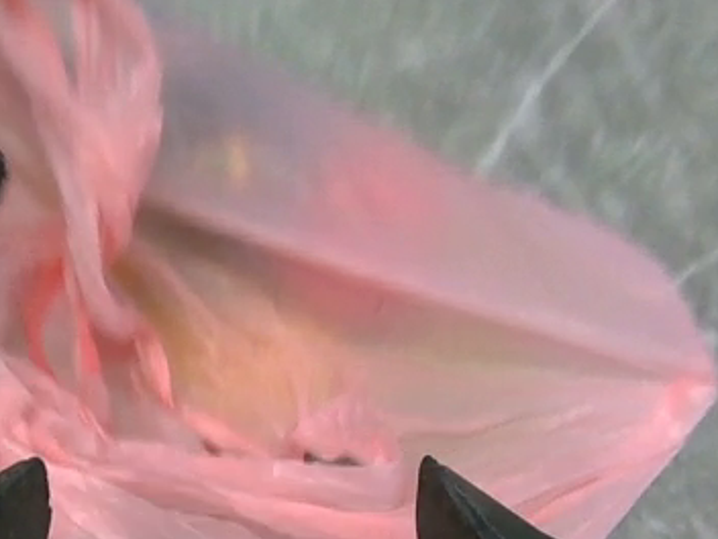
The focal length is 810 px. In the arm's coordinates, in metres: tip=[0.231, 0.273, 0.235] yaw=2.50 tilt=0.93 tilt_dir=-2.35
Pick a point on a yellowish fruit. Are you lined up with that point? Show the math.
Yellowish fruit: pixel (241, 354)
Going straight down, the gripper lands at: (160, 440)
Offset right in the image ~ 0.036 m
Offset up in the image ~ 0.041 m
Image right, in the arm's axes = (cos(yaw), sin(yaw)) = (cos(2.50), sin(2.50)) = (-0.801, 0.598)
Image up, in the arm's axes = (-sin(yaw), cos(yaw)) = (-0.598, -0.801)
Move = offset right * image right + offset up * image up = 0.036 * (-0.801, 0.598) + 0.041 * (-0.598, -0.801) = (-0.053, -0.011) m
Goal = tip + move = (0.231, 0.273) + (-0.053, -0.011) = (0.178, 0.262) m
Length of the move = sqrt((-0.053)**2 + (-0.011)**2) = 0.054 m
Lined up (within 0.02 m)? 0.054 >= 0.02, so no
